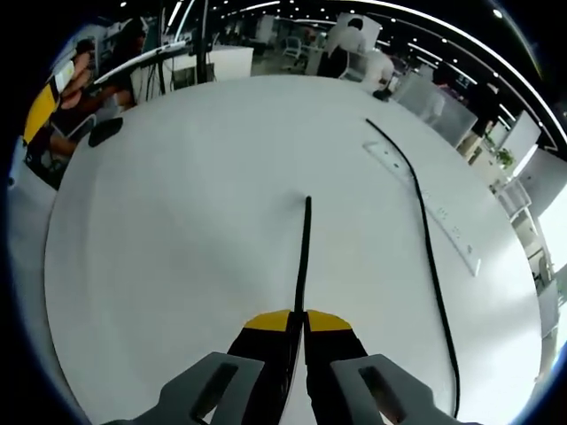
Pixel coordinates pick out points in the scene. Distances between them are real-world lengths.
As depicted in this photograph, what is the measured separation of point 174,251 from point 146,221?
5.1cm

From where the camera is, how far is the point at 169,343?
9.7 centimetres

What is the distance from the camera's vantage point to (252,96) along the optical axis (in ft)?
1.13

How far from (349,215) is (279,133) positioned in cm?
16.8

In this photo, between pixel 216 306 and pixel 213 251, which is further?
pixel 213 251

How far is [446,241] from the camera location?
0.21 metres

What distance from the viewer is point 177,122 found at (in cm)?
25.4

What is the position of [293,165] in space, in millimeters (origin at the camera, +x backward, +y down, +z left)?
(-228, -69, -2)

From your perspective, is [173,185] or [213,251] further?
[173,185]

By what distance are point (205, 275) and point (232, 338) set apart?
0.180 feet

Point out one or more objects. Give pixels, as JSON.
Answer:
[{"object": "black cable", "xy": [304, 248]}]

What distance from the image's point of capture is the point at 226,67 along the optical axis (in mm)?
1207

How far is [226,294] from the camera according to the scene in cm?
13.2

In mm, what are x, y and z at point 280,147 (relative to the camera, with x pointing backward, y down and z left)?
(-245, -101, 16)

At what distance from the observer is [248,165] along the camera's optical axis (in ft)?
0.70

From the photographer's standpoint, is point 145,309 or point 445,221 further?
point 445,221

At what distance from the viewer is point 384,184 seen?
24.4 centimetres

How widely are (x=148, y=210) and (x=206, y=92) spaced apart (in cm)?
36.2
